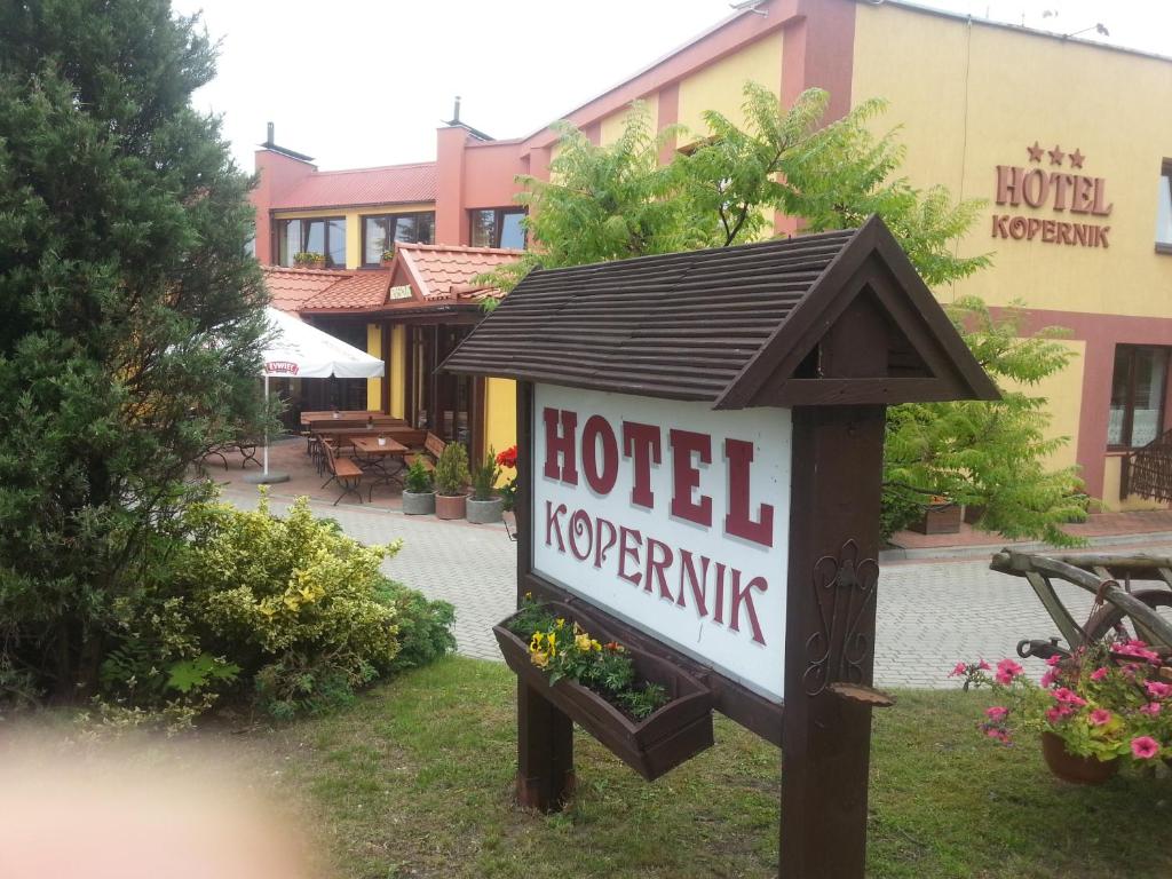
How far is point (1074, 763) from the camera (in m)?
4.461
